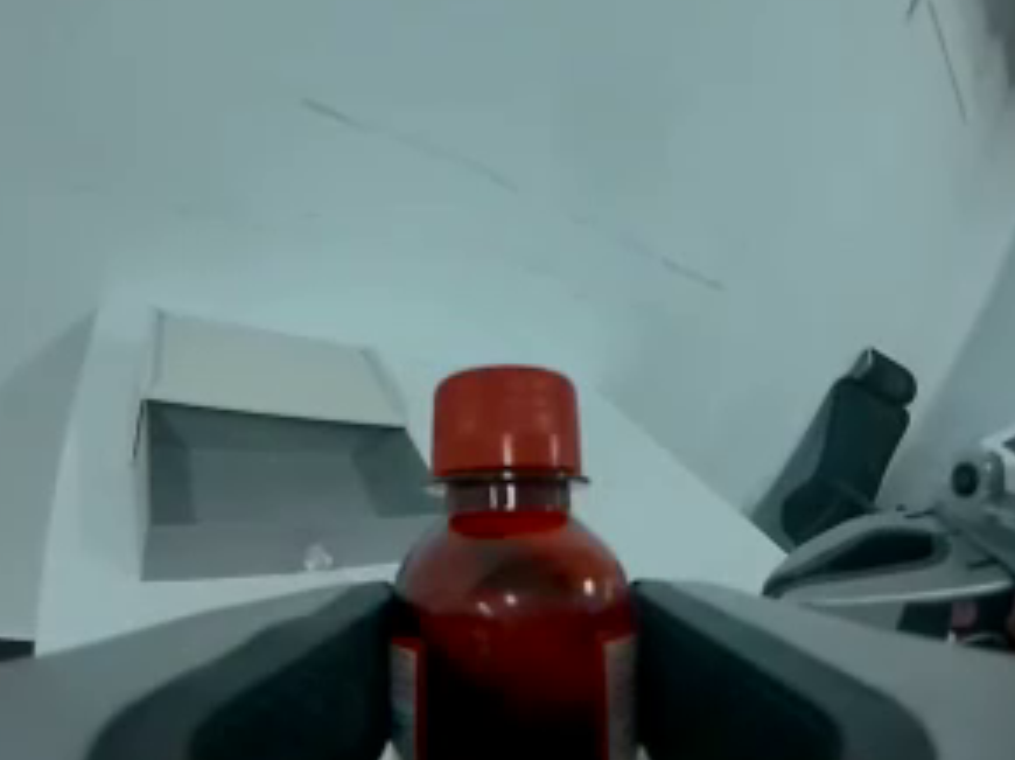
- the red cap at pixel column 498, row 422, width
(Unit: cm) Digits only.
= 2.1
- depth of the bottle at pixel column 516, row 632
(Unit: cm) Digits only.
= 9.1
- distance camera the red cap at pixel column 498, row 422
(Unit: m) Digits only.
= 0.110
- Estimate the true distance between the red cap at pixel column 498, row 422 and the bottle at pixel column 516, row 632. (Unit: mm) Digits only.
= 42
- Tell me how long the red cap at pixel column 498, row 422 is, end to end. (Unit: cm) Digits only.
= 3.0
